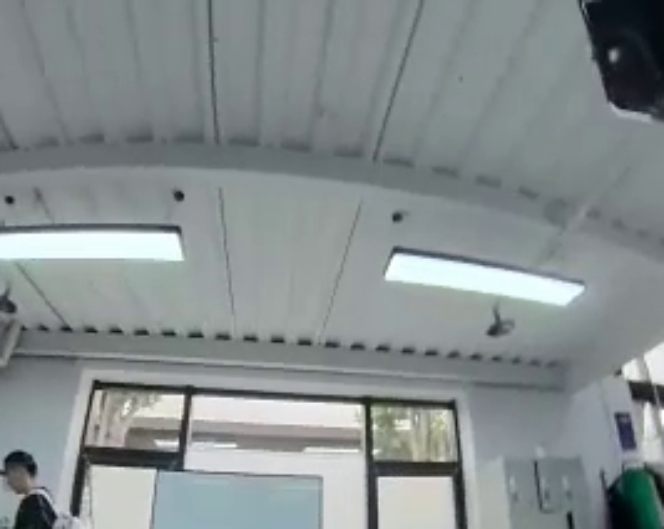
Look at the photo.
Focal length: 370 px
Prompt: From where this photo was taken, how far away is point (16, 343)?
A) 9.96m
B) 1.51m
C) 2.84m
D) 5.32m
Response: C

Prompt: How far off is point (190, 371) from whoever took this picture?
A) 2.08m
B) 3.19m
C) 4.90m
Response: B

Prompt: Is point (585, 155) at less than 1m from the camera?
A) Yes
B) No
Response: B

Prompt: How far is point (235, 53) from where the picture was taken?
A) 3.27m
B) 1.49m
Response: B

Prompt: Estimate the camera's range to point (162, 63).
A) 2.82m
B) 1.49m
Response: B

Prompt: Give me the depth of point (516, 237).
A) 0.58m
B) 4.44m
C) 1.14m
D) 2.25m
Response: D

